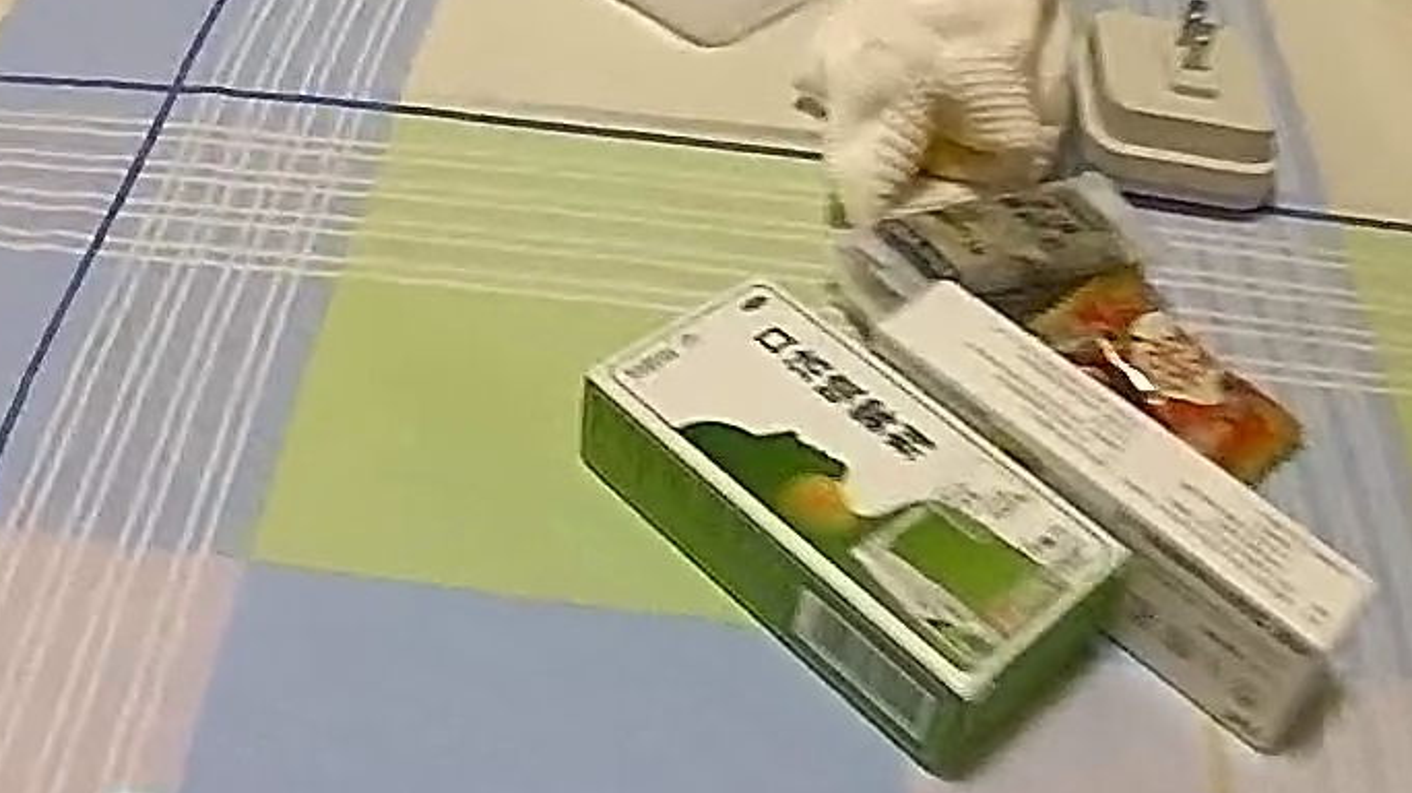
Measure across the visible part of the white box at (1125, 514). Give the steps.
True size ≈ 13.2 cm
Edges: (880, 317), (1333, 682)
Size in the image = √((1333 − 880)² + (682 − 317)²) = 582 px
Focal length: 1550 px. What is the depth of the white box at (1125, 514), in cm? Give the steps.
Distance = focal length × true size ÷ size in the image = 1550 × 13.2 ÷ 582 = 35.2 cm
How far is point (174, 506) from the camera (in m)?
0.352
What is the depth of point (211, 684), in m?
0.321
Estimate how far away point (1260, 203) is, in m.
0.460
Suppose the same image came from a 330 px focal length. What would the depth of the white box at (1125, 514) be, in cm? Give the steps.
Distance = focal length × true size ÷ size in the image = 330 × 13.2 ÷ 582 = 7.5 cm
